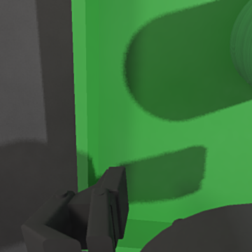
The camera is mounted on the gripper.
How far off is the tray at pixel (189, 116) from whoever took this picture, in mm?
I'd estimate 164 millimeters.
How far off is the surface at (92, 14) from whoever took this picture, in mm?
I'd estimate 137 millimeters.
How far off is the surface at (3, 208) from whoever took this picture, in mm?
I'd estimate 218 millimeters.
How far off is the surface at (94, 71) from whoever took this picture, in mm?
I'd estimate 152 millimeters.
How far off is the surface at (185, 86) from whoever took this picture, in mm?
I'd estimate 157 millimeters.
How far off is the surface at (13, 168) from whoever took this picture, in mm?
I'd estimate 202 millimeters.
